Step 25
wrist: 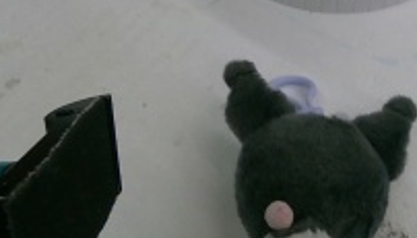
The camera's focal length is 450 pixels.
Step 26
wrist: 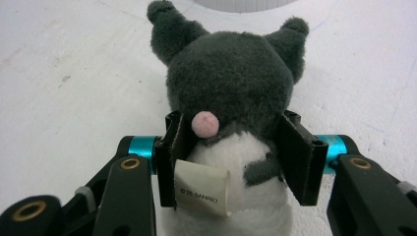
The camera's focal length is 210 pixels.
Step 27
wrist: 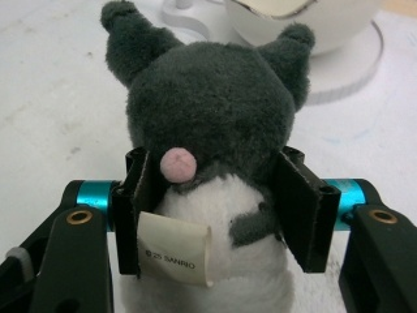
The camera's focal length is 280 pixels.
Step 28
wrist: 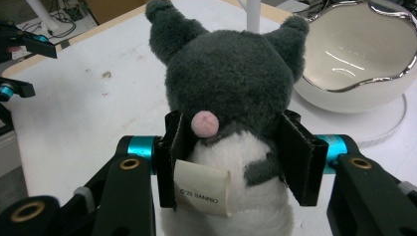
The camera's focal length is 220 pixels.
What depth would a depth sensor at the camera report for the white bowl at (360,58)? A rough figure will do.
283 mm
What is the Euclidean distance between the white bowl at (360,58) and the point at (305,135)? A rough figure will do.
280 mm
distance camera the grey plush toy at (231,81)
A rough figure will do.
72 mm
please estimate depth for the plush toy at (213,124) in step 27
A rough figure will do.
72 mm
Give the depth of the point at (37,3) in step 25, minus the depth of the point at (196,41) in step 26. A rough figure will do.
225 mm
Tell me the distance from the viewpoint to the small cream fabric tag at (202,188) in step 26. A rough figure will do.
69 mm
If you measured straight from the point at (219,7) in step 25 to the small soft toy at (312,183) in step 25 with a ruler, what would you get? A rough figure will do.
161 mm
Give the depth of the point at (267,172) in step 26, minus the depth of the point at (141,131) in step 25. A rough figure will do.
-166 mm
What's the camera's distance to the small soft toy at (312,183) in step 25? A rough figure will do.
160 mm
